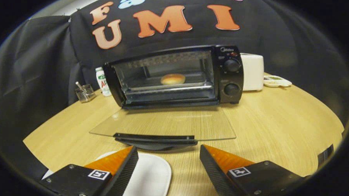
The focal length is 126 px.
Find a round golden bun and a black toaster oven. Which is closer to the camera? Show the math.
Round golden bun: pixel (173, 78), depth ≈ 36.7 cm
Black toaster oven: pixel (231, 76), depth ≈ 26.3 cm
Depths: 26.3 < 36.7
Closer: black toaster oven
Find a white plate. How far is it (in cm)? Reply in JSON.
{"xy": [149, 180], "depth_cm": 14.6}
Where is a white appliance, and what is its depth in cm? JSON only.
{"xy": [253, 72], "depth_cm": 32.7}
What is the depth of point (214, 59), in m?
0.254
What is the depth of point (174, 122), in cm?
29.9
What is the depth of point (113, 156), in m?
0.113
